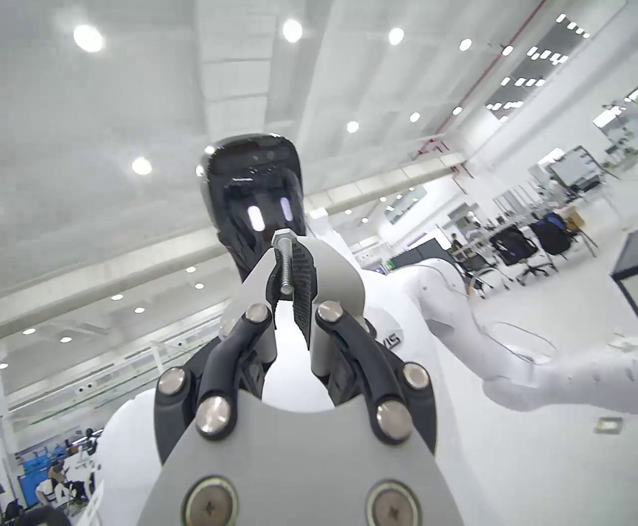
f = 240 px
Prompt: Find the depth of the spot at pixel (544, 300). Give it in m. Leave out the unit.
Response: 2.23

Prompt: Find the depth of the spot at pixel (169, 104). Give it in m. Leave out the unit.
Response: 3.11

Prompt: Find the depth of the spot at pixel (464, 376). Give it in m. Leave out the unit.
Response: 2.12

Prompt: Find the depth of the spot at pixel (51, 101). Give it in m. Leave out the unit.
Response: 2.49

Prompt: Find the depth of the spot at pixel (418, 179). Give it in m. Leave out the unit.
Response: 6.67

